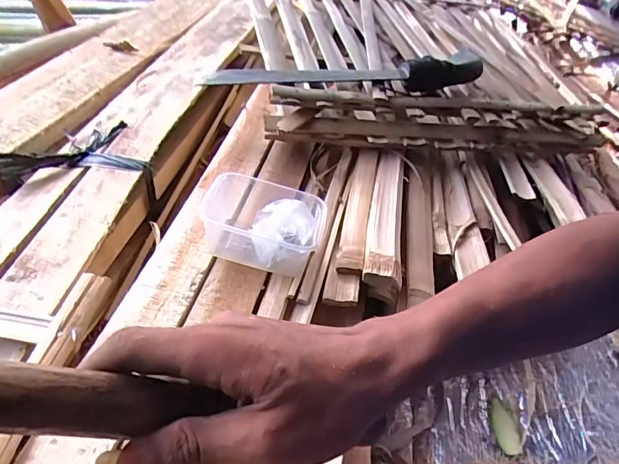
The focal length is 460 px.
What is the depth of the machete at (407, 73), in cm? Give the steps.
Edge pixels: (201, 84), (481, 61)
Physical span ≈ 36.4 cm
Span in pixels = sqrt((481 - 201)^2 + (84 - 61)^2) = 281 px
Depth = focal length * physical span / span in pixels = 460 * 36.4 / 281 = 59.6 cm
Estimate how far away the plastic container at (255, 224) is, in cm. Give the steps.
Edge pixels: (200, 208), (320, 241)
Physical span ≈ 11.5 cm
Span in pixels = sqrt((320 - 200)^2 + (241 - 208)^2) = 124 px
Depth = focal length * physical span / span in pixels = 460 * 11.5 / 124 = 42.7 cm
